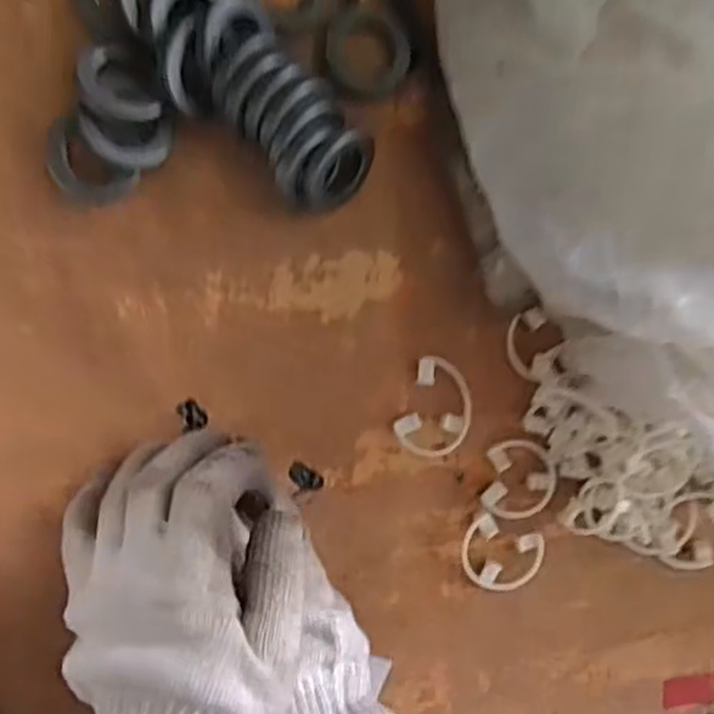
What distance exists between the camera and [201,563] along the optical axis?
0.324 m

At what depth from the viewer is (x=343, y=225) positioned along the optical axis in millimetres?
412

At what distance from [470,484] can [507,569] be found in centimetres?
5.3

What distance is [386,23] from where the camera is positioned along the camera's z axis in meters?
0.403

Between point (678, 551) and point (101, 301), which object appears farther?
point (678, 551)

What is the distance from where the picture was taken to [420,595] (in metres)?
0.437

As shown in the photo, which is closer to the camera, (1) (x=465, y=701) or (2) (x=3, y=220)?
(2) (x=3, y=220)

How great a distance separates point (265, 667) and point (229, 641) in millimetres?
19

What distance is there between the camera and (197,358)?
40.7 cm

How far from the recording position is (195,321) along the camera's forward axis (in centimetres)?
40.5

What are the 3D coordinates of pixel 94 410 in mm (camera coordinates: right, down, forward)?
(-134, 27, 400)

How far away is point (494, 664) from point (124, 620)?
0.225m

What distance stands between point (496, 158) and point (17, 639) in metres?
0.341

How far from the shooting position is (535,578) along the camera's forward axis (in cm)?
44.4

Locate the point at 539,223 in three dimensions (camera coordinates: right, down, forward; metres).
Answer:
(0.083, -0.061, 0.362)

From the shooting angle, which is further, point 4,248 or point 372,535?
point 372,535

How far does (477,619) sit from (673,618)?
4.72 inches

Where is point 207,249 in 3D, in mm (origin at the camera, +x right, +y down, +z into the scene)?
(-75, -54, 400)

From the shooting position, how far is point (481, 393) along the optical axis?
431mm

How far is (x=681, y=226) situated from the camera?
1.152 ft

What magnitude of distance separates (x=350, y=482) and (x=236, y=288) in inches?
4.71
